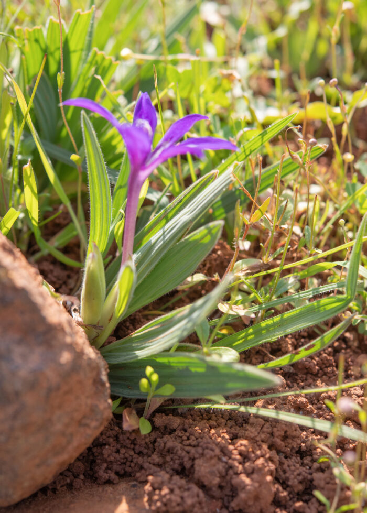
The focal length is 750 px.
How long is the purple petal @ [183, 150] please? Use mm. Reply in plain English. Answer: In real life, the purple petal @ [183, 150] is about 32mm long.
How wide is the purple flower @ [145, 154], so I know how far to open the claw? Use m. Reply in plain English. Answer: The real-world width of the purple flower @ [145, 154] is close to 0.060m.
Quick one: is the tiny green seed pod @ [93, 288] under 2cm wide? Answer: Yes
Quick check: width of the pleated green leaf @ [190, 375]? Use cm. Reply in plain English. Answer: The real-world width of the pleated green leaf @ [190, 375] is close to 1.4cm.
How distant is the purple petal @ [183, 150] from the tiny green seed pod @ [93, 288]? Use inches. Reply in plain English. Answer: A string stretched from the tiny green seed pod @ [93, 288] to the purple petal @ [183, 150] would measure 2.3in.
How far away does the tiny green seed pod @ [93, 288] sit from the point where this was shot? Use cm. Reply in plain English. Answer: The distance between the lens and the tiny green seed pod @ [93, 288] is 26.3cm.
